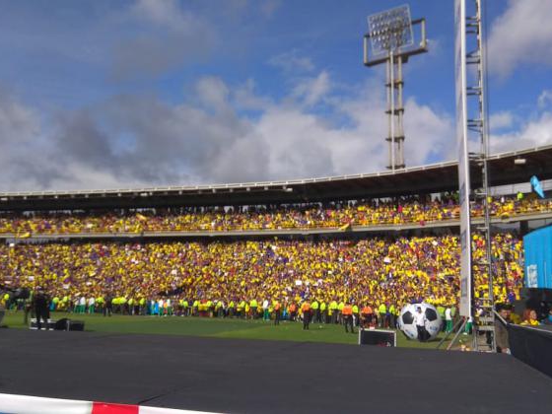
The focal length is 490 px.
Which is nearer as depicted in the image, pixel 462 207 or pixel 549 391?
pixel 549 391

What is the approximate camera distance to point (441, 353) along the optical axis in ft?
24.5

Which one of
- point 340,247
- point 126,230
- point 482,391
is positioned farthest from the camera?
point 126,230

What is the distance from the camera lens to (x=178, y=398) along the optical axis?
3.71 meters

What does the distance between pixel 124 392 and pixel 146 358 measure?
2430 millimetres

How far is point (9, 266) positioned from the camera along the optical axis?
144 ft

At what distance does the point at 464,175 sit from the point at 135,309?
29.2m

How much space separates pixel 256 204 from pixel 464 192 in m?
34.1

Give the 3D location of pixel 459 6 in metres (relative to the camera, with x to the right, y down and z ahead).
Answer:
(4.30, -4.69, 11.29)

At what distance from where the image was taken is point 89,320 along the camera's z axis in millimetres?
26670

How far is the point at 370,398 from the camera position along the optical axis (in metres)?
3.98

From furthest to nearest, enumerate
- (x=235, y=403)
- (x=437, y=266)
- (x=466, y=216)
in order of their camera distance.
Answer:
(x=437, y=266)
(x=466, y=216)
(x=235, y=403)

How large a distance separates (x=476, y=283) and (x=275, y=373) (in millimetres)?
24841

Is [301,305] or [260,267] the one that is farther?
[260,267]

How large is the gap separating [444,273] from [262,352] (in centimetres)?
2478

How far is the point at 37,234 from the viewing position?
4713cm

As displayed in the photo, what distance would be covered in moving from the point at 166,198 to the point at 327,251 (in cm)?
1844

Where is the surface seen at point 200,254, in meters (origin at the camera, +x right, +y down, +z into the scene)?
(-6.40, 4.06, 41.33)

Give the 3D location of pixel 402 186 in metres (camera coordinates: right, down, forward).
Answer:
(10.15, -1.61, 38.71)

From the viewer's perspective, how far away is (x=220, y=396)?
3.83 meters

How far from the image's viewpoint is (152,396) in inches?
148

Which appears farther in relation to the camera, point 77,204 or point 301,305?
point 77,204

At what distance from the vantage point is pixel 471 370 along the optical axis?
5732 mm
